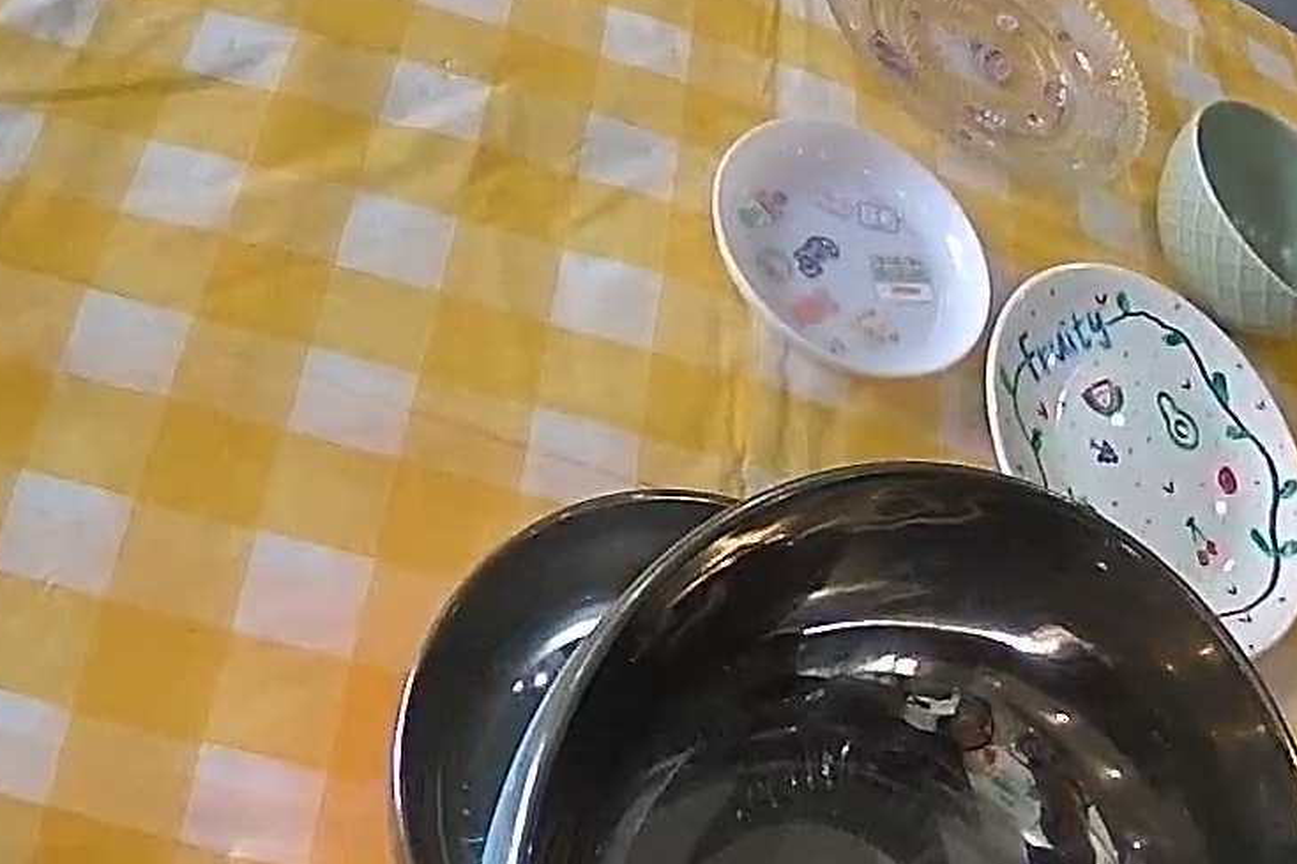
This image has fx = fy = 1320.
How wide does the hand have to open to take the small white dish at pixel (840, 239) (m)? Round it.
About 0.10 metres

